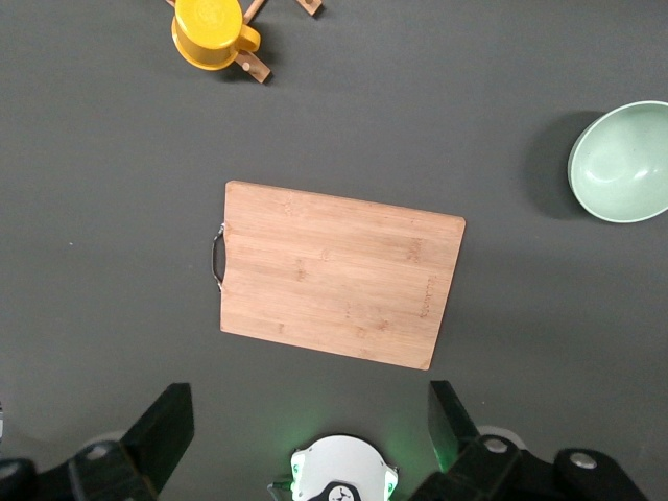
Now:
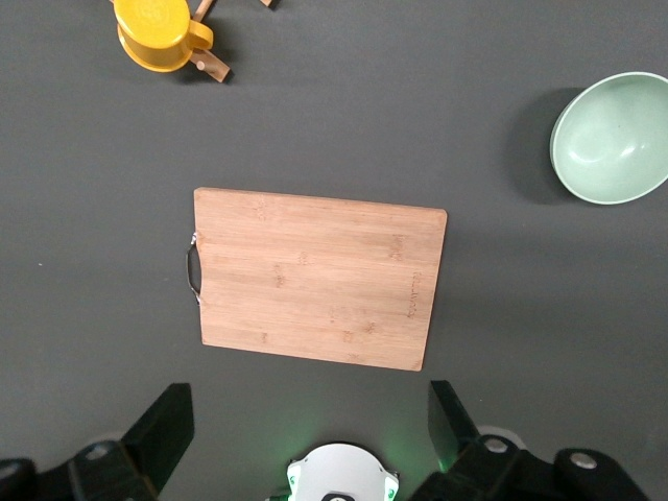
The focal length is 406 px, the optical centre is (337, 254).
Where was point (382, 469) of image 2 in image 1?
[383, 463]
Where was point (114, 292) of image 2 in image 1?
[139, 275]
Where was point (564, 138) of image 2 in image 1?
[581, 158]
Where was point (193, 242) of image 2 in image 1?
[221, 232]
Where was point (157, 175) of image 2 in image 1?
[191, 166]
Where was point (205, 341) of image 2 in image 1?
[223, 328]
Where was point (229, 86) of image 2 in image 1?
[268, 87]
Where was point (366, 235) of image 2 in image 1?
[387, 236]
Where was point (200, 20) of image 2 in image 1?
[248, 23]
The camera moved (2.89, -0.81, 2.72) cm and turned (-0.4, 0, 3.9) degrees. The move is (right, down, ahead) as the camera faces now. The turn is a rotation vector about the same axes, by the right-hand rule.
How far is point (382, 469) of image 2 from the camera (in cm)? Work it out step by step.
In image 1: (383, 463)
Lens distortion: small
Corrected for the turn = (383, 463) rotated by (0.4, 0, -3.9) degrees = (397, 456)
Parallax in x = 397 − 382 = 15 px
Pixels from centre = 397 − 337 = 60 px
Depth = (focal length × move right − pixels from centre × move ahead) ÷ parallax = (406 × 2.89 − 60 × 2.72) ÷ 15 = (1173.34 − 163.2) ÷ 15 = 1010.14 ÷ 15 = 67.3 cm
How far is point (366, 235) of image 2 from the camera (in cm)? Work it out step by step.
In image 1: (387, 236)
Lens distortion: small
Corrected for the turn = (387, 236) rotated by (0.4, 0, -3.9) degrees = (386, 230)
Parallax in x = 386 − 366 = 20 px
Pixels from centre = 386 − 337 = 49 px
Depth = (focal length × move right − pixels from centre × move ahead) ÷ parallax = (406 × 2.89 − 49 × 2.72) ÷ 20 = (1173.34 − 133.28) ÷ 20 = 1040.06 ÷ 20 = 52.0 cm
